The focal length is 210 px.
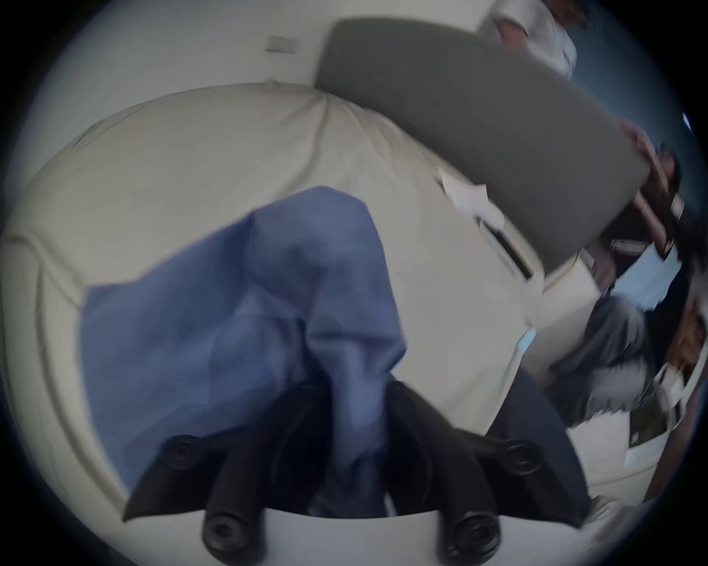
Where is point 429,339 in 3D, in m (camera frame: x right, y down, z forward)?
(0.077, 0.058, 0.203)

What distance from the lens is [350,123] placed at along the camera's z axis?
0.462 m

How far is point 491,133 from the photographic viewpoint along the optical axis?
393 mm

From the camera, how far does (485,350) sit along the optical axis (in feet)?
0.725

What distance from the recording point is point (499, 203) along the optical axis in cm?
48.0

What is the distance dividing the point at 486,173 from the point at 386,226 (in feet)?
1.530

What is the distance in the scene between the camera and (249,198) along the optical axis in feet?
0.702

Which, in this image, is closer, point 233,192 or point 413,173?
point 233,192

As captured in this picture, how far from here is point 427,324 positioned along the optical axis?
21.1 cm

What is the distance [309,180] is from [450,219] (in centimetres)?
23.8

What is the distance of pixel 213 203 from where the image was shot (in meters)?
0.196

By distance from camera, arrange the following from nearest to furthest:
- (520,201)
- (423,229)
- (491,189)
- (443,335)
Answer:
(443,335), (423,229), (520,201), (491,189)

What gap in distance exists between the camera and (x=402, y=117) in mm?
580

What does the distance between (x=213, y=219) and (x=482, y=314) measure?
1.145 feet

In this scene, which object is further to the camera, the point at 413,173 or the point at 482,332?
the point at 413,173

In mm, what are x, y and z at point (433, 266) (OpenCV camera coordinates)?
(100, -22, 254)

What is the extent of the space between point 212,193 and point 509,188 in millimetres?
658

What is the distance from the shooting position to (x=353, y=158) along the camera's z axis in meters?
0.336

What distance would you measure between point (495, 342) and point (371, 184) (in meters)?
0.294

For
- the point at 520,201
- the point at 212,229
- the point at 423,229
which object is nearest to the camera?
the point at 212,229

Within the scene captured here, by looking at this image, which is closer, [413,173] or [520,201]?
[413,173]

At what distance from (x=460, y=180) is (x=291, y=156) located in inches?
16.40

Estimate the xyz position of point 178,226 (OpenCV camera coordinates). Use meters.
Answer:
(-0.188, -0.061, 0.167)
